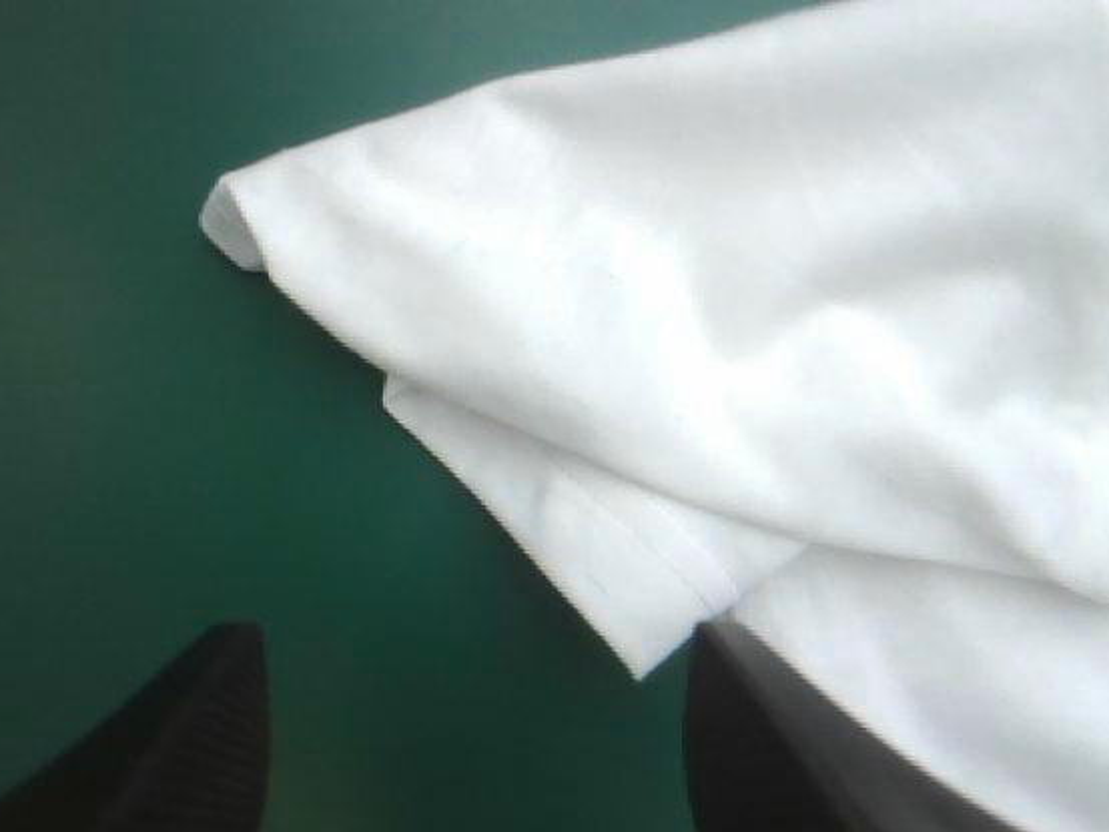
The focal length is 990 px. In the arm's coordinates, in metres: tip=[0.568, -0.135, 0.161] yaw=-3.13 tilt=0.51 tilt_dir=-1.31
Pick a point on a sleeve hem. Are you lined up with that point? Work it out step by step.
Sleeve hem: at (642, 580)
Going straight down, the gripper lands at: (531, 642)
Offset right in the image: about 0.020 m
Offset up in the image: about 0.012 m
Image right, in the arm's axes = (cos(yaw), sin(yaw)) = (cos(-3.13), sin(-3.13)) = (-1.000, -0.012)
Image up, in the arm's axes = (-sin(yaw), cos(yaw)) = (0.012, -1.000)
Move = offset right * image right + offset up * image up = 0.020 * (-1.000, -0.012) + 0.012 * (0.012, -1.000) = (-0.020, -0.012) m
Goal = tip + move = (0.568, -0.135) + (-0.020, -0.012) = (0.548, -0.147) m
Length of the move = sqrt((-0.020)^2 + (-0.012)^2) = 0.023 m
Lined up (within 0.02 m)? 0.023 >= 0.02, so no
